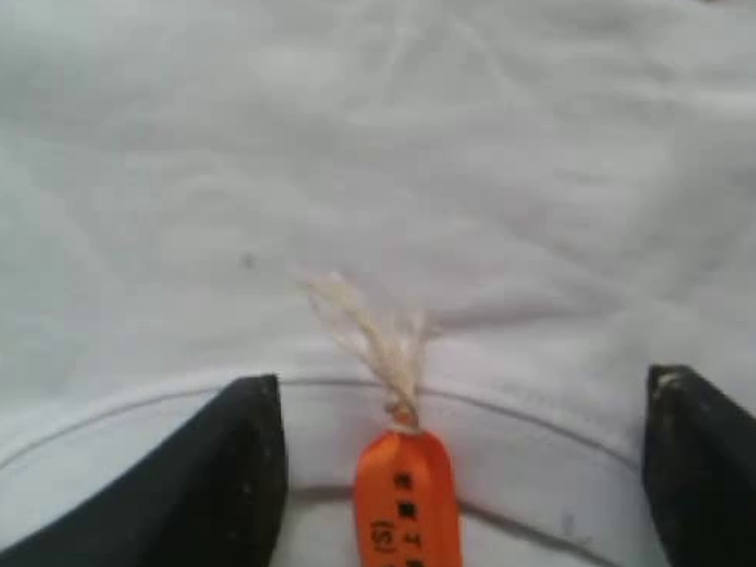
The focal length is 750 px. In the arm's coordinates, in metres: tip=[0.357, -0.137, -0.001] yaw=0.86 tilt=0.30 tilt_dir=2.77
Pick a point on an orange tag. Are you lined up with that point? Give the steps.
Orange tag: pixel (405, 520)
Spot straight below the gripper: (470, 395)
Offset right in the image ≈ -0.009 m
Offset up in the image ≈ -0.017 m
Image right, in the arm's axes = (cos(yaw), sin(yaw)) = (cos(0.86), sin(0.86)) = (0.652, 0.758)
Image up, in the arm's axes = (-sin(yaw), cos(yaw)) = (-0.758, 0.652)
Move = offset right × image right + offset up × image up = -0.009 × (0.652, 0.758) + (-0.017) × (-0.758, 0.652) = (0.007, -0.018) m
New position = tip + move = (0.357, -0.137) + (0.007, -0.018) = (0.364, -0.155) m
Length of the move = √(0.007² + (-0.018)²) = 0.019 m
Lined up (within 0.02 m)? 0.019 < 0.02, so yes
